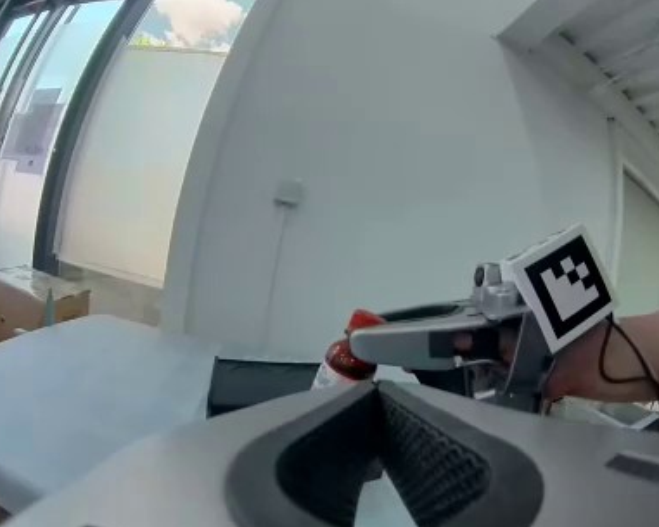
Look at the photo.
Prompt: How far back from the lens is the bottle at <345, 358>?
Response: About 20.2 cm.

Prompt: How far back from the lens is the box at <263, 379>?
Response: About 46.4 cm.

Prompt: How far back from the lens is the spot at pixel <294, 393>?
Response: About 43.4 cm.

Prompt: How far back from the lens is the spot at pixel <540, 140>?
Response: About 103.1 cm.

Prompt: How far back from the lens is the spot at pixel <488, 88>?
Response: About 98.0 cm.

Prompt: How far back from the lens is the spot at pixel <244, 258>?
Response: About 91.8 cm.

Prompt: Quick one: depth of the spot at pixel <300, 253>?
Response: About 93.7 cm.

